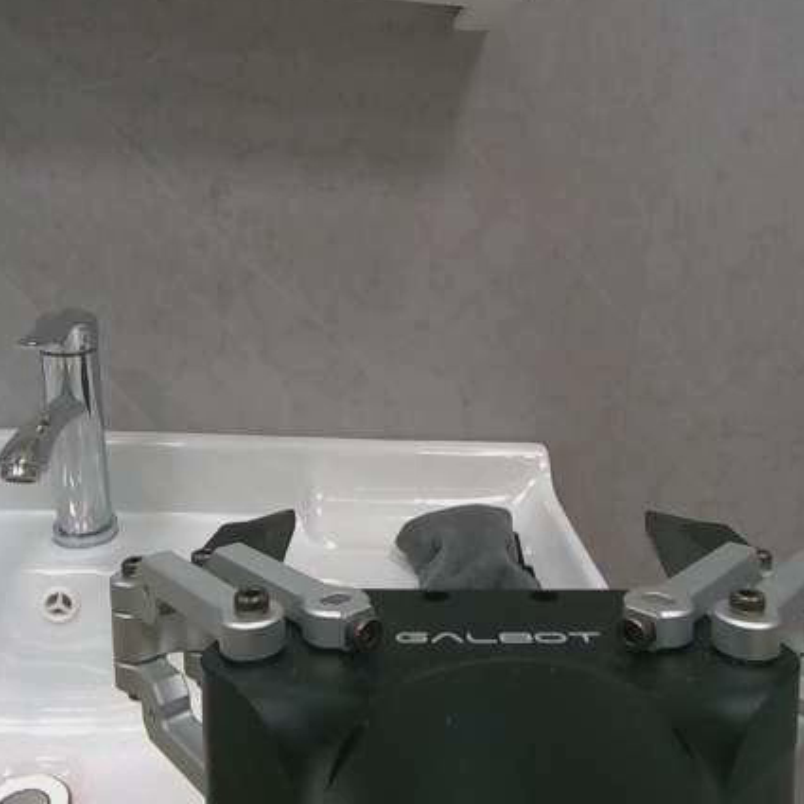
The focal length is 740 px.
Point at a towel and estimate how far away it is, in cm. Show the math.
Location: (454, 555)
Opposite edges: (398, 549), (521, 546)
Apparent span = sqrt((521 - 398)^2 + (549 - 546)^2) = 123 px
True span ≈ 9.8 cm
Distance = focal length * true span / apparent span = 740 * 9.8 / 123 = 59.0 cm
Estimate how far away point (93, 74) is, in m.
0.591
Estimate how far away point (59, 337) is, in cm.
54.5
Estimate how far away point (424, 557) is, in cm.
57.7
